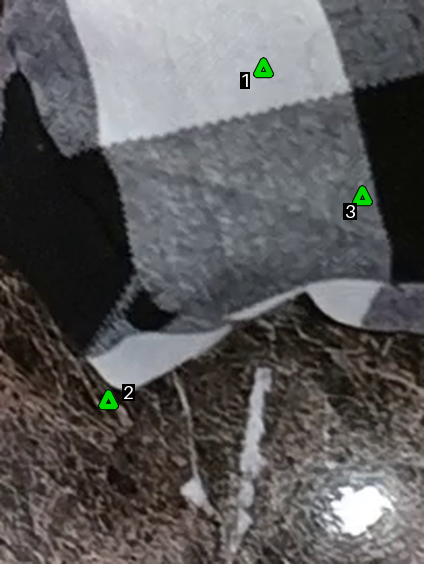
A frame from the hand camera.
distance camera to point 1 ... 4.0 inches.
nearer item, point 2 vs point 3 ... Point 3.
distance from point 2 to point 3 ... 4.6 inches.
